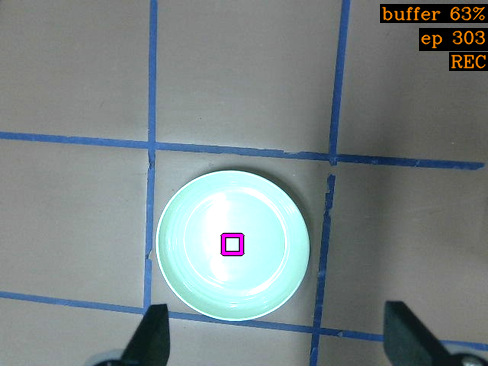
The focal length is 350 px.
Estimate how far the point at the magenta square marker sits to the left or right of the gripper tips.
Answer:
31mm to the left
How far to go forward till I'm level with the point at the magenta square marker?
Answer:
320mm
